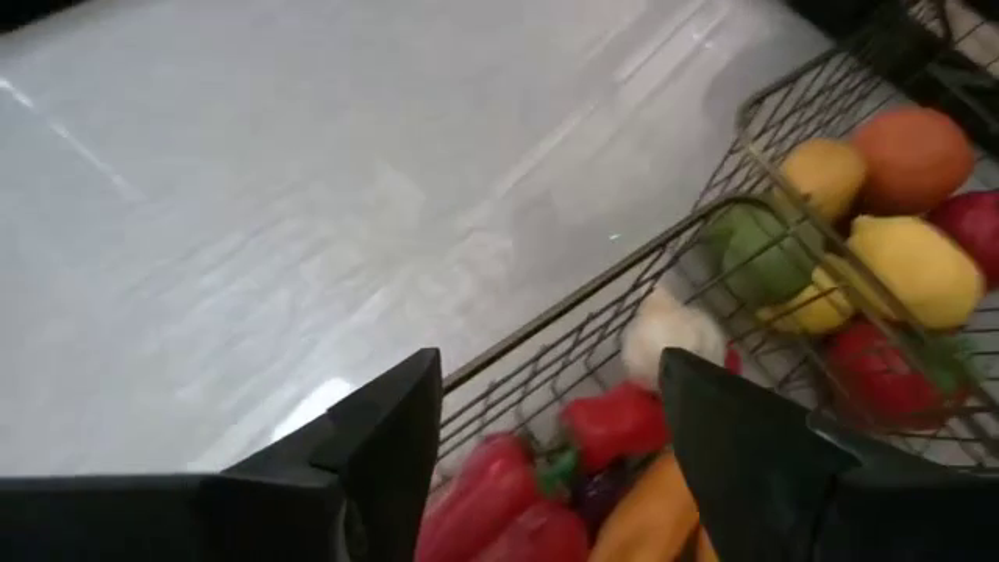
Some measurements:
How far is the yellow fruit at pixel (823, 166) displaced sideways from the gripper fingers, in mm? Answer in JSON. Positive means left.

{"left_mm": -196}

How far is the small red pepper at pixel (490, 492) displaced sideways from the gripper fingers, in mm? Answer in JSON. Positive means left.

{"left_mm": 16}

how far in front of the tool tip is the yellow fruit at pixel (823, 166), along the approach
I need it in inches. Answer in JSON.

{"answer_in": 9.3}

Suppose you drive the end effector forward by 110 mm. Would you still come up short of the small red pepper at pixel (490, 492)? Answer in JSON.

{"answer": false}

